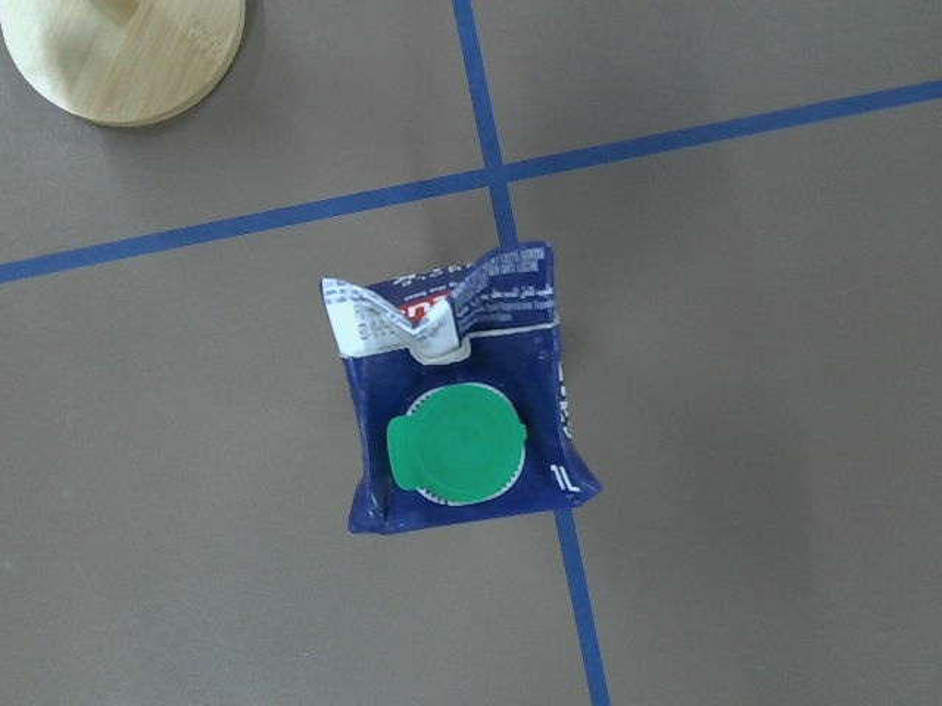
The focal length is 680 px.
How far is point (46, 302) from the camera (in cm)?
37.0
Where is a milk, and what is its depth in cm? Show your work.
Location: (464, 405)
Edge pixels: (356, 409), (562, 372)
Size in the image = √((562 − 356)² + (409 − 372)²) = 209 px
Real size ≈ 5.4 cm
Distance from the camera = focal length × real size / size in the image = 680 × 5.4 / 209 = 17.6 cm
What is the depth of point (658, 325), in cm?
37.2
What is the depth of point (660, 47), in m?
0.37
